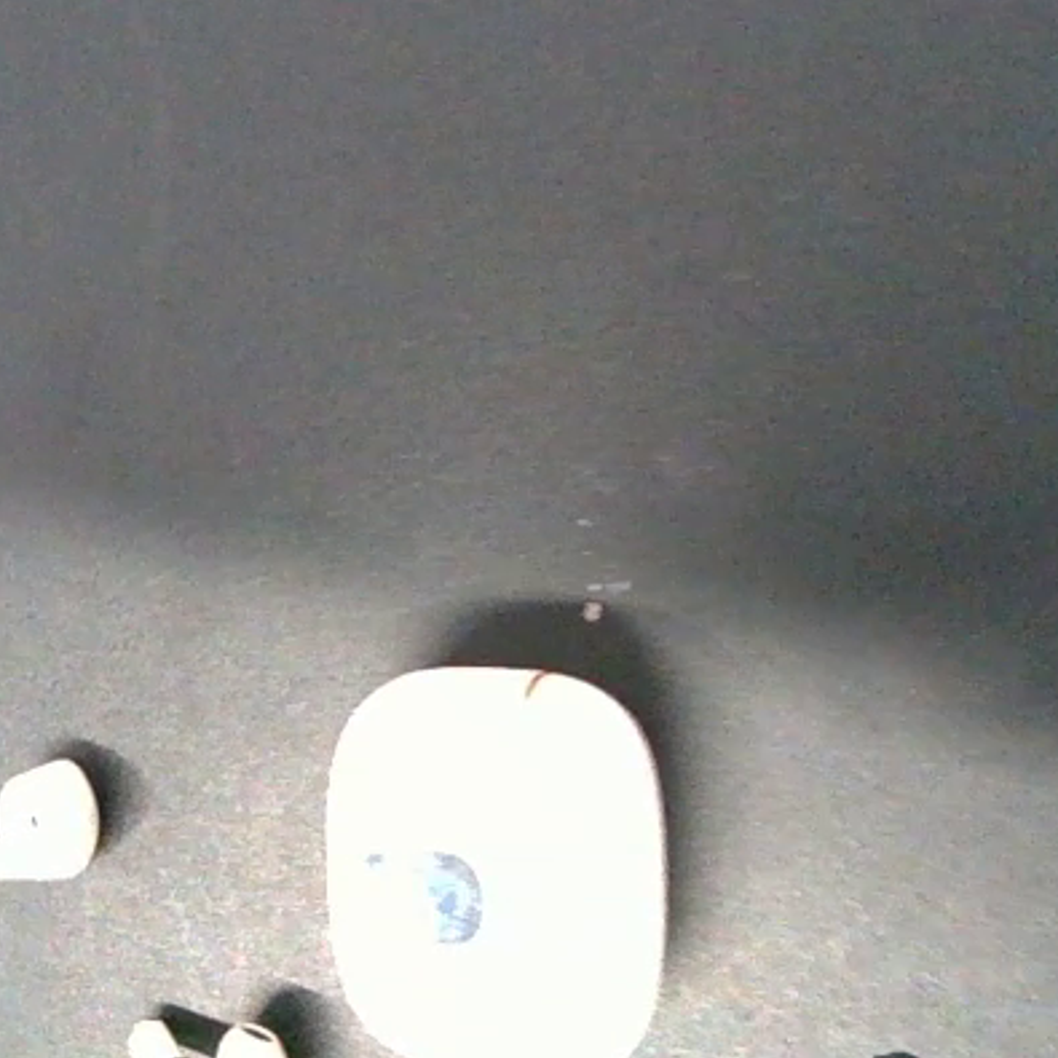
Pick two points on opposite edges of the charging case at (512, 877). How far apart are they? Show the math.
Actual size ≈ 4.4 cm
Opposite edges: (328, 877), (665, 877)
Size in pixels = 665 - 328 = 337 px
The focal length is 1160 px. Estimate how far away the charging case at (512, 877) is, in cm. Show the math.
Distance from the camera = focal length * actual size / size in pixels = 1160 * 4.4 / 337 = 15.1 cm
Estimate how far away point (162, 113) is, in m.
0.18
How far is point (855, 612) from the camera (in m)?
0.15
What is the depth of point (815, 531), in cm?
15.3
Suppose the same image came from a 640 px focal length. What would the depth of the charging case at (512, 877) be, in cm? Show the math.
Distance from the camera = focal length * actual size / size in pixels = 640 * 4.4 / 337 = 8.4 cm
